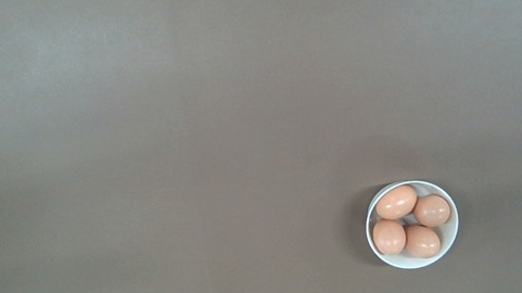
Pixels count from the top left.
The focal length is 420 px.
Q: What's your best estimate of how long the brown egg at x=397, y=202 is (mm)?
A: I make the brown egg at x=397, y=202 about 57 millimetres.
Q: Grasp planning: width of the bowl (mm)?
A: I'd say 117 millimetres.
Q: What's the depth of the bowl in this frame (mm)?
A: About 538 millimetres.
